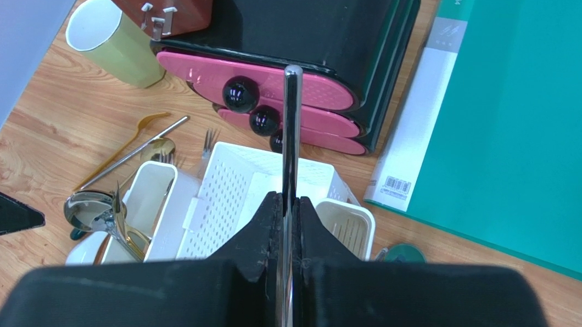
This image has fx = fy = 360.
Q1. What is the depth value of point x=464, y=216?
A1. 0.344 m.

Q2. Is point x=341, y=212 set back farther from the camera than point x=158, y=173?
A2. No.

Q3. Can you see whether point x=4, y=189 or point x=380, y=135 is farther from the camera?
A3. Point x=4, y=189.

